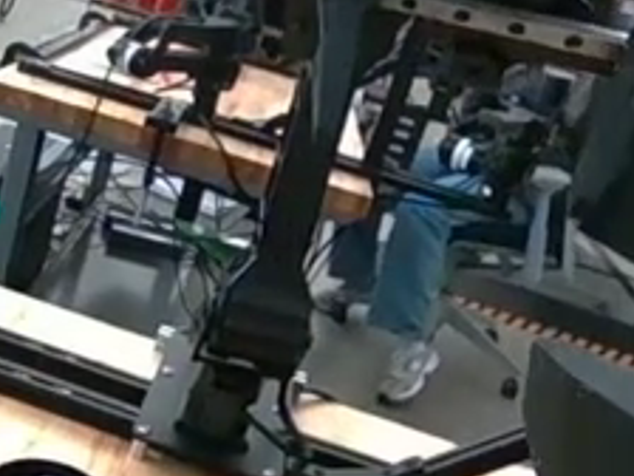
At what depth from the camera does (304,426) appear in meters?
0.846

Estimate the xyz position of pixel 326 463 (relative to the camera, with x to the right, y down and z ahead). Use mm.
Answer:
(5, 192, 795)

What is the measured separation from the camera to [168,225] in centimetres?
272.6

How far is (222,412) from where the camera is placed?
0.755 meters

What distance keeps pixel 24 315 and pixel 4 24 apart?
5.376 m

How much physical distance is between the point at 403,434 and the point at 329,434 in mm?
81

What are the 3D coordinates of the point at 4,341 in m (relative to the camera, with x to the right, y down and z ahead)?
(-0.283, 0.094, 0.796)

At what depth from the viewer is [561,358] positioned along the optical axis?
10.3cm

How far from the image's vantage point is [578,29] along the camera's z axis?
35.4cm

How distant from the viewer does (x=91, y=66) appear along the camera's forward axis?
1.978 meters

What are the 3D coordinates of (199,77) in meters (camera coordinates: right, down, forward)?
(-0.235, -0.315, 1.798)

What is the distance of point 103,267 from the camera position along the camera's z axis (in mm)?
2877

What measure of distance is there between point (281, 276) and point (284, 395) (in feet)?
0.353

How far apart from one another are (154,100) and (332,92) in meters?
1.552

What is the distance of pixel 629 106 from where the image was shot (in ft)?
1.090

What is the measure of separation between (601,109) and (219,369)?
0.481 metres

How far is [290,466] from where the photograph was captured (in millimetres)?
764
